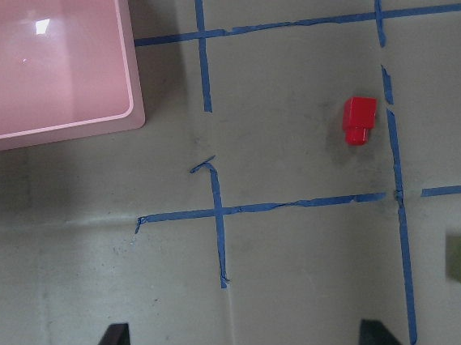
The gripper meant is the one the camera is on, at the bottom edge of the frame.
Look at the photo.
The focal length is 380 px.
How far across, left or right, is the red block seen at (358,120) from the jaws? right 6.5 inches
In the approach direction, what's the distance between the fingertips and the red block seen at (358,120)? roughly 12.5 inches
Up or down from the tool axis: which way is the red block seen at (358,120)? up
